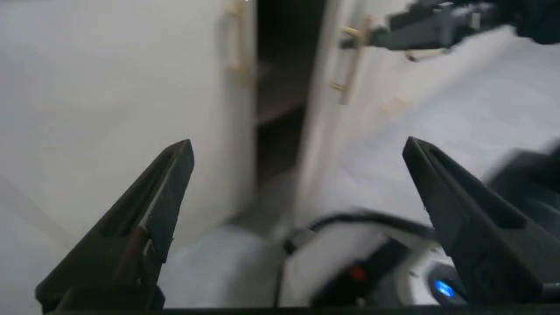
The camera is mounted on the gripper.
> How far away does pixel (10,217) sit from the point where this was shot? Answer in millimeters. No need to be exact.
389 millimetres
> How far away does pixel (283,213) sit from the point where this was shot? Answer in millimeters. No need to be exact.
946 millimetres
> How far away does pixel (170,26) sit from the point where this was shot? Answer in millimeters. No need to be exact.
354 millimetres
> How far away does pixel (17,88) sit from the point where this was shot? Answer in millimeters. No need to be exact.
295 millimetres
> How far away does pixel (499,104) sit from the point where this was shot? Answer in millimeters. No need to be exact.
1364 millimetres
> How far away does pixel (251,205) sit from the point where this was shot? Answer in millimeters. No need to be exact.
896 millimetres
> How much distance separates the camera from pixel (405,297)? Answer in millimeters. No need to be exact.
421 millimetres
